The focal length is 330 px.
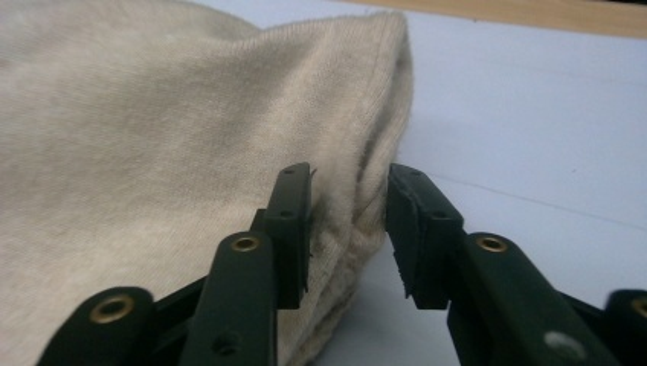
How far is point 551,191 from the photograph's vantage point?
15.4 centimetres

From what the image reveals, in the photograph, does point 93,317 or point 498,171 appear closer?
point 93,317

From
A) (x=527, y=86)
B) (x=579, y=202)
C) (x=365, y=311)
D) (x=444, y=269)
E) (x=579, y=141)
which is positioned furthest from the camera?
(x=527, y=86)

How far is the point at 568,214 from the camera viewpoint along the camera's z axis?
0.15 metres

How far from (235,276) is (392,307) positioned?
0.08 metres

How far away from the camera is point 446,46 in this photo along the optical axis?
0.23m

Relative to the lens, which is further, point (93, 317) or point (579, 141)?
point (579, 141)

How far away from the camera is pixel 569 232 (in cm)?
14.1

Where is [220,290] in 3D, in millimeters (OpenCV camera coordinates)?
(-18, 19, 58)

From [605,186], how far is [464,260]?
0.440 ft

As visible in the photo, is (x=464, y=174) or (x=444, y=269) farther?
(x=464, y=174)

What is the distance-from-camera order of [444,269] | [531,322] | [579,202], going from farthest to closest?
[579,202] > [444,269] > [531,322]

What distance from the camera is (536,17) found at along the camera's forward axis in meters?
0.27

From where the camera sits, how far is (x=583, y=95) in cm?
19.1

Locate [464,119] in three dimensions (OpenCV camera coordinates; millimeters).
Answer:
(79, -35, 184)

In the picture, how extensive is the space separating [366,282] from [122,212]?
0.11m

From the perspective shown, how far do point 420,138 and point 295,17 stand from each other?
0.15m

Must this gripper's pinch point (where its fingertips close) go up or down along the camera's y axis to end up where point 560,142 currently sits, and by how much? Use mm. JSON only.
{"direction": "up", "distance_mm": 27}

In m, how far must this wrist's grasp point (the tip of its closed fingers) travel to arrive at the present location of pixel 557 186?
0.11

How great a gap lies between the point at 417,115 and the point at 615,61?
0.14 meters

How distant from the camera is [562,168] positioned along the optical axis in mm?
161

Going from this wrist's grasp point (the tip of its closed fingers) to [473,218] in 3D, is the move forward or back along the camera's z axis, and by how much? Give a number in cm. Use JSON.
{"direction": "forward", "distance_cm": 3.4}

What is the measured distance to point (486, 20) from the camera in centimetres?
24.4

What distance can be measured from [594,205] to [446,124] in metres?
0.08

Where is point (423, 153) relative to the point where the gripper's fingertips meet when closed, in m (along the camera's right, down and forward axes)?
(0.043, -0.022, 0.058)

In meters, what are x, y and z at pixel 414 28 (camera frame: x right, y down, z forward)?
(0.067, -0.113, 0.242)

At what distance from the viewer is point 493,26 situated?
0.781 feet
